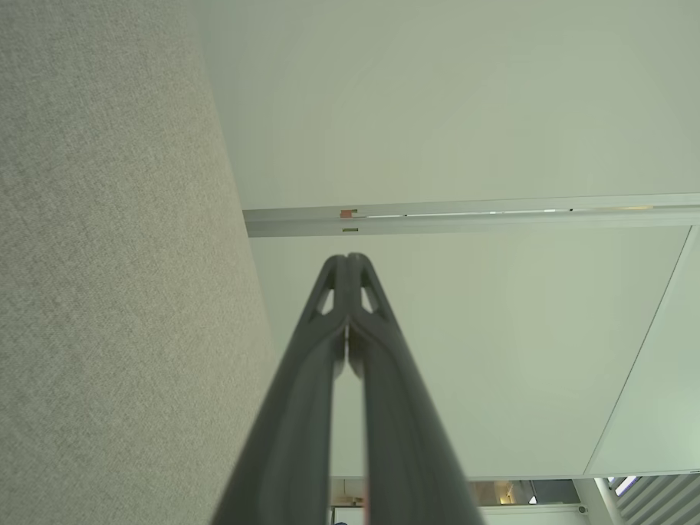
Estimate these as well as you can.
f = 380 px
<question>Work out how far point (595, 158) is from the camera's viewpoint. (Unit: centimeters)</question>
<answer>Close to 57.6cm.</answer>
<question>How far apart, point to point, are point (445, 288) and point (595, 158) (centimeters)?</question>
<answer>Roughly 33.0cm in a straight line.</answer>
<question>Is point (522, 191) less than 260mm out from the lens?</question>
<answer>no</answer>
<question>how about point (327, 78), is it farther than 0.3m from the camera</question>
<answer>yes</answer>
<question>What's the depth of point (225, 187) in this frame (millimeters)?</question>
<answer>Somewhere near 396mm.</answer>
